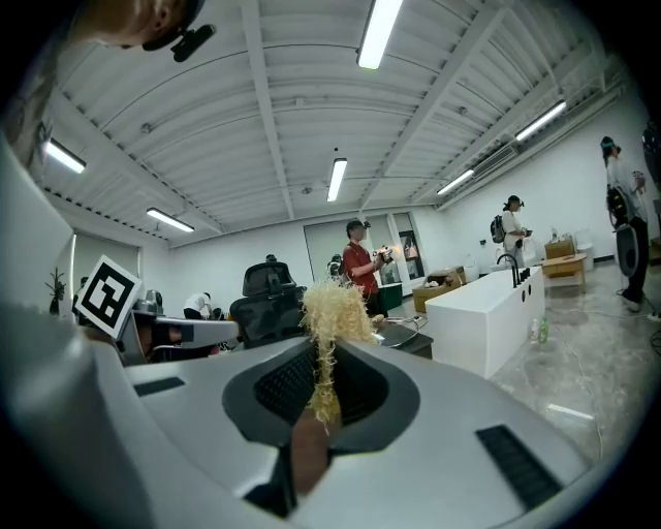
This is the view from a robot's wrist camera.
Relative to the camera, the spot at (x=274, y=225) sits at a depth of 4.01 m.
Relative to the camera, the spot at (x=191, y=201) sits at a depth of 2.30 m.
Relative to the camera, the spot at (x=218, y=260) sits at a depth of 3.64 m.
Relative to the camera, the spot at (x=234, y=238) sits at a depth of 3.79 m.
